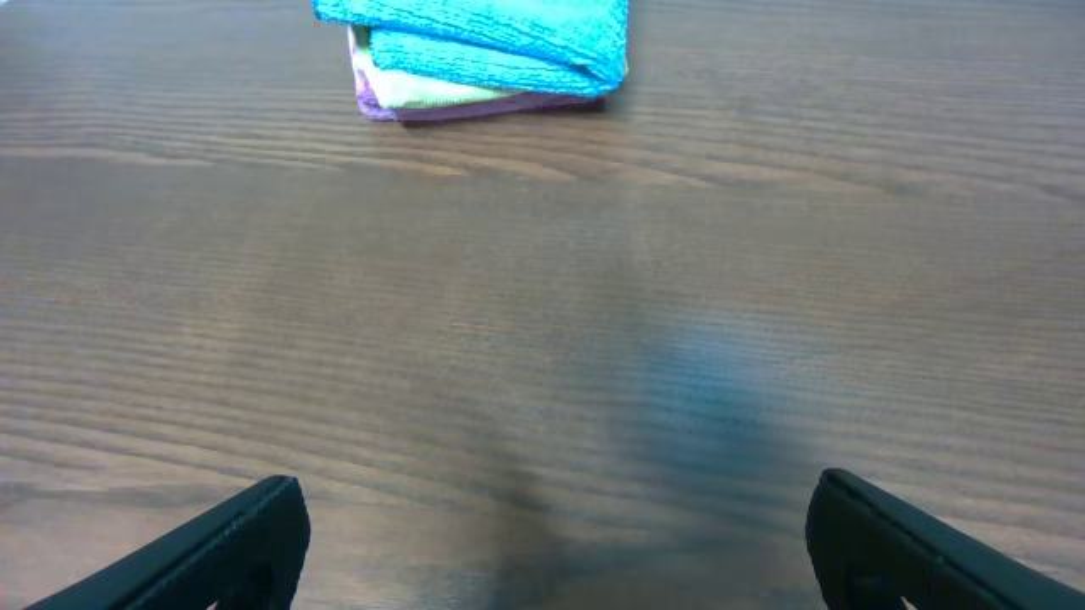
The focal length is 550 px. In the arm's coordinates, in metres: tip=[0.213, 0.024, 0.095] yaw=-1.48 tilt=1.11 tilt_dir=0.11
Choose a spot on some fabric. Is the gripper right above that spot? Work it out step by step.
Fabric: at (545, 44)
Spot straight below the gripper: (551, 603)
Offset right in the image ≈ -0.003 m
Offset up in the image ≈ 0.242 m
Image right, in the arm's axes = (cos(yaw), sin(yaw)) = (cos(-1.48), sin(-1.48)) = (0.091, -0.996)
Image up, in the arm's axes = (-sin(yaw), cos(yaw)) = (0.996, 0.091)
Move = offset right × image right + offset up × image up = -0.003 × (0.091, -0.996) + 0.242 × (0.996, 0.091) = (0.241, 0.025) m
Target = tip + move = (0.213, 0.024) + (0.241, 0.025) = (0.454, 0.049) m
Distance to move = √(0.241² + 0.025²) = 0.242 m
Lined up (within 0.02 m)? 0.242 ≥ 0.02, so no
